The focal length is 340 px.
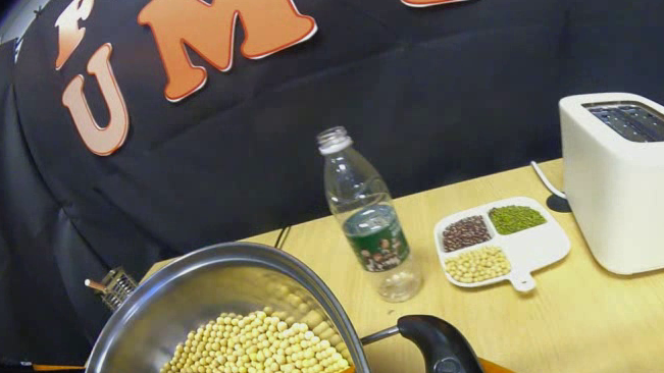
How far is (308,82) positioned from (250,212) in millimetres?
344

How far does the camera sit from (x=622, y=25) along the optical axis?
0.352m

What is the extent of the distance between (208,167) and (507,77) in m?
0.623

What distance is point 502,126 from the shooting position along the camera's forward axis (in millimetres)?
532

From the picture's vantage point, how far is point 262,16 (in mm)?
515

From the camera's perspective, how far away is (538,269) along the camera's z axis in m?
0.284

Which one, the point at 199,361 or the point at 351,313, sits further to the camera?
the point at 351,313

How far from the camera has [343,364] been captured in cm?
15.9

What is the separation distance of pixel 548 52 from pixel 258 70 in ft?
1.714

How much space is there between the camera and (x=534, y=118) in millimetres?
506

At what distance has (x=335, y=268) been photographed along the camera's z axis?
1.495ft

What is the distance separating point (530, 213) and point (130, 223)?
37.00 inches

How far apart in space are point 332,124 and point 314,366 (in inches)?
19.72

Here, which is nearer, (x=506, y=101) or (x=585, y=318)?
(x=585, y=318)

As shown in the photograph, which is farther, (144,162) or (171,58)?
(144,162)

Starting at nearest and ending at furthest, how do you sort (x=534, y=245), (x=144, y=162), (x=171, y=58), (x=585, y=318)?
(x=585, y=318) → (x=534, y=245) → (x=171, y=58) → (x=144, y=162)

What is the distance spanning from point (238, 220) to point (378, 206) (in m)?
0.522

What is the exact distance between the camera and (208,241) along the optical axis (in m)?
0.784

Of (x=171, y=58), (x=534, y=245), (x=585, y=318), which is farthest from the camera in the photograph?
(x=171, y=58)

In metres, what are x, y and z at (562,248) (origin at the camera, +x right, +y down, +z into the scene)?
(0.240, 0.070, 0.276)

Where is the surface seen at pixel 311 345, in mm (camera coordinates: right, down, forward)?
(-18, 109, 181)

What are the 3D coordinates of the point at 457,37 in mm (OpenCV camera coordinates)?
(194, -299, 480)

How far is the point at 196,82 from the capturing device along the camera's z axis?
59.0 centimetres
